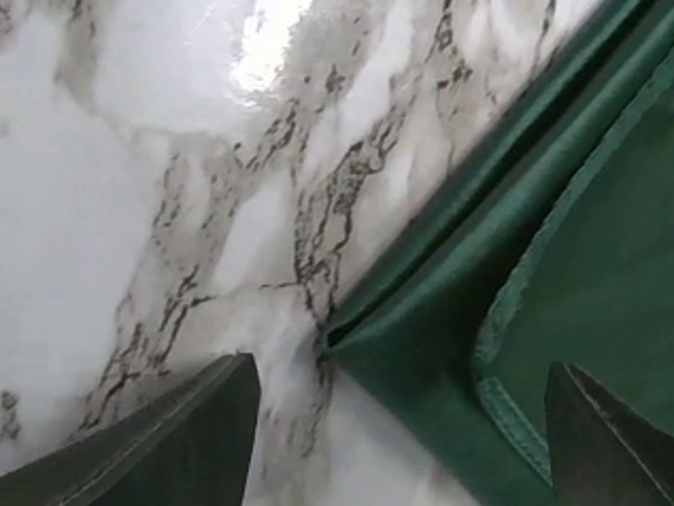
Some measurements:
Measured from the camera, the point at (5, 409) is 13.8 cm away.
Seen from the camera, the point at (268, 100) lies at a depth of 15.0 cm.
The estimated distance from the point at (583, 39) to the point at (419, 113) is 4.5 cm.
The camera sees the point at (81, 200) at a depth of 13.8 cm.
